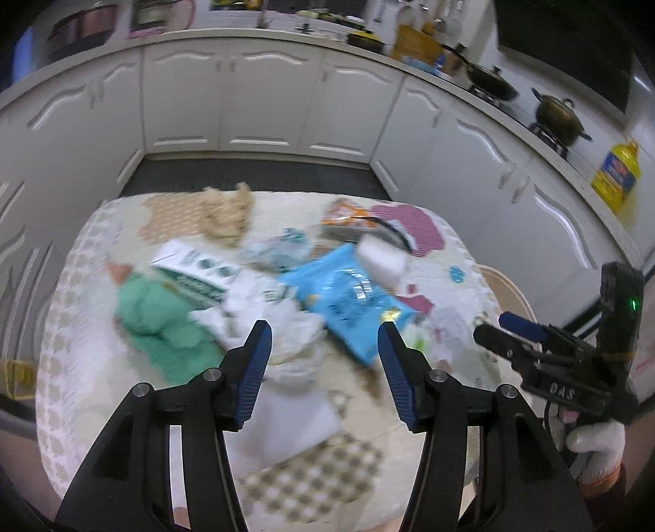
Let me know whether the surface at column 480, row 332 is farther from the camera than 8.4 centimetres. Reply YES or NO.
YES

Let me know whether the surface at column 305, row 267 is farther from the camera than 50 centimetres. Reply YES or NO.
NO

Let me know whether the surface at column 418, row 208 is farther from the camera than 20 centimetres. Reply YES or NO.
YES

